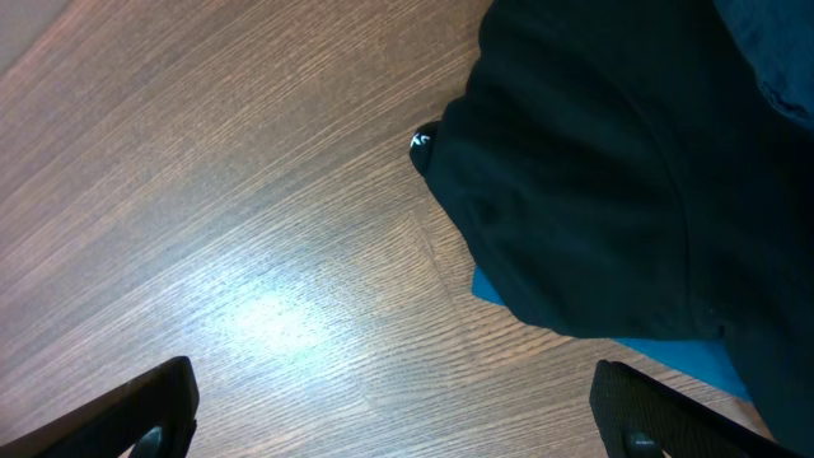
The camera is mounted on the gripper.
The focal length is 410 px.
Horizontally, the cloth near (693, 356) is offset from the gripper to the right.
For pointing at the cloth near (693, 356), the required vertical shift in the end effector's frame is down.
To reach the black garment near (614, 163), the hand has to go right.
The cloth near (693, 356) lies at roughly 19 centimetres from the camera.
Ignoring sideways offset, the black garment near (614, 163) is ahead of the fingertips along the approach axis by 11 centimetres.
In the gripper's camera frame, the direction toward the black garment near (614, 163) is up.
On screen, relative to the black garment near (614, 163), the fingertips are lower.
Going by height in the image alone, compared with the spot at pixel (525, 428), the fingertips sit higher.
